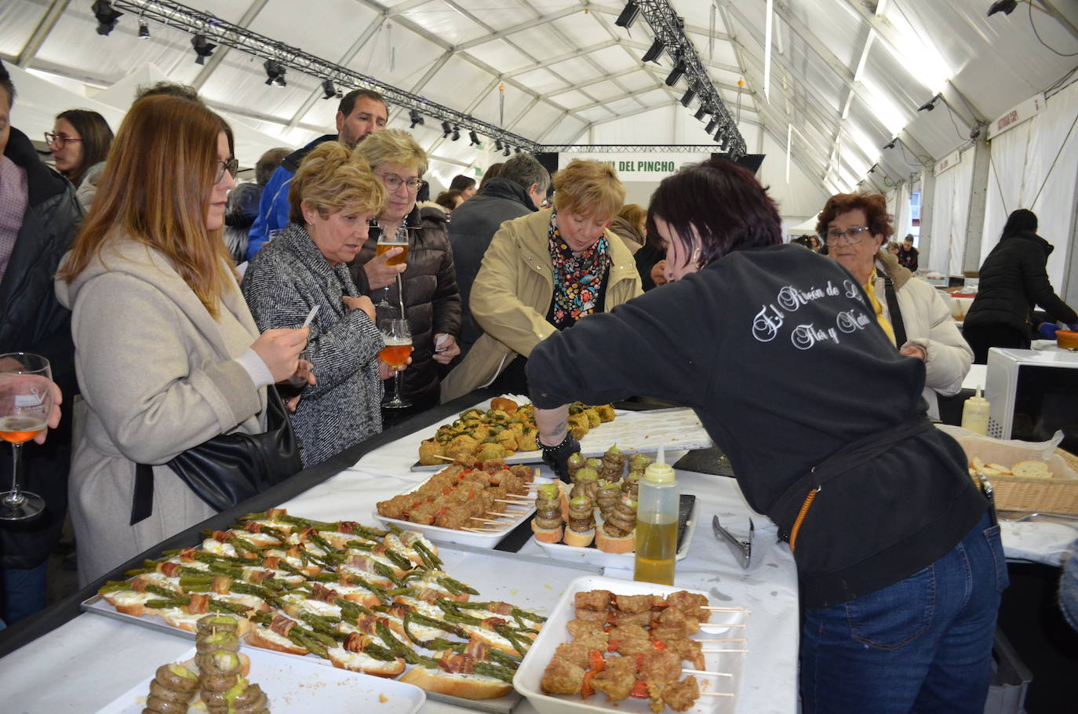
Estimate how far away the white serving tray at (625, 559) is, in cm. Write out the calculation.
Opposite edges: (533, 547), (697, 502)
Real size ~ 39.9 cm
Size in pixels = sqrt((697 - 533)**2 + (547 - 502)**2) = 170 px
Focal length ~ 750 px
Depth = focal length * real size / size in pixels = 750 * 39.9 / 170 = 176.0 cm
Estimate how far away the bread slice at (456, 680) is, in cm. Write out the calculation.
Opposite edges: (401, 676), (510, 692)
Real size ~ 18.4 cm
Size in pixels = sqrt((510 - 401)**2 + (692 - 676)**2) = 110 px
Depth = focal length * real size / size in pixels = 750 * 18.4 / 110 = 125.5 cm
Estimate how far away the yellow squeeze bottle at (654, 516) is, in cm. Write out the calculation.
Opposite edges: (661, 447), (653, 583)
Real size ~ 28.7 cm
Size in pixels = sqrt((661 - 653)**2 + (583 - 447)**2) = 136 px
Depth = focal length * real size / size in pixels = 750 * 28.7 / 136 = 158.3 cm
